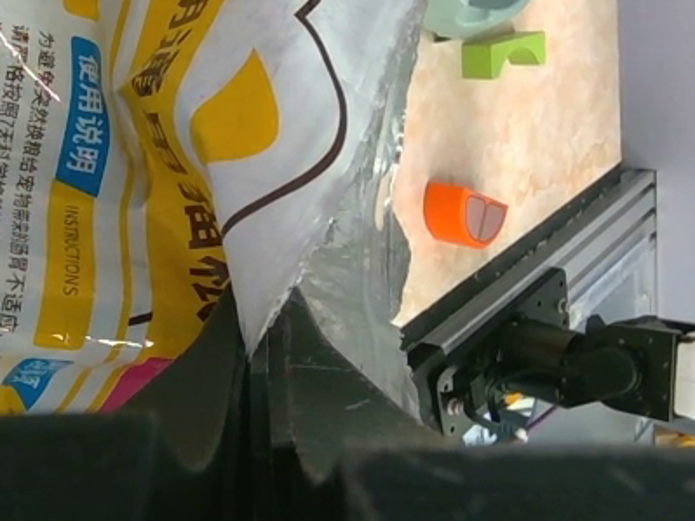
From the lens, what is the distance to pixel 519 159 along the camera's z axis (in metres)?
0.65

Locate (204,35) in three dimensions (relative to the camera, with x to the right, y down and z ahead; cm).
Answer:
(-2.8, -4.3, 14.0)

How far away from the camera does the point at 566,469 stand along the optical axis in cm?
3.5

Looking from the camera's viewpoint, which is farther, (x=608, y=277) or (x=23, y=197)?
(x=608, y=277)

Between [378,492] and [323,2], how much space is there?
0.12 metres

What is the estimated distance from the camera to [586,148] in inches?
28.80

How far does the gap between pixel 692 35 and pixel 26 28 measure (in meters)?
0.71

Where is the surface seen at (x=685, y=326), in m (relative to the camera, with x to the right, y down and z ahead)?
(0.236, 0.045, 0.565)

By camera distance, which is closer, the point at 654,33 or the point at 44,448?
the point at 44,448

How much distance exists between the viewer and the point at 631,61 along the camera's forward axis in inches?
32.02

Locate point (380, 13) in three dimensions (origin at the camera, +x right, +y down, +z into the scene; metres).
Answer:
(0.006, -0.049, 0.147)

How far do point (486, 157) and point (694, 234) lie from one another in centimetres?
36.6

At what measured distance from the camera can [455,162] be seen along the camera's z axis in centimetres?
57.5

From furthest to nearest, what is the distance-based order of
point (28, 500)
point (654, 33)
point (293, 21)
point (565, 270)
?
point (654, 33)
point (565, 270)
point (293, 21)
point (28, 500)

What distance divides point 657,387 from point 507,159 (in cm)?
20.5

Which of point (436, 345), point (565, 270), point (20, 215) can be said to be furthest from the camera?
point (565, 270)

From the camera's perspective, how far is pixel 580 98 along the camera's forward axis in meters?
0.70

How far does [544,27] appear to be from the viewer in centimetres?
63.6

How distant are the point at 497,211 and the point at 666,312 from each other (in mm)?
445

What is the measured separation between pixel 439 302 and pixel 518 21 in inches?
9.11

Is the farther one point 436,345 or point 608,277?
point 608,277

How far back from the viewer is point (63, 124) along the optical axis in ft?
0.77

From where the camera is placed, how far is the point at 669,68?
2.596 ft
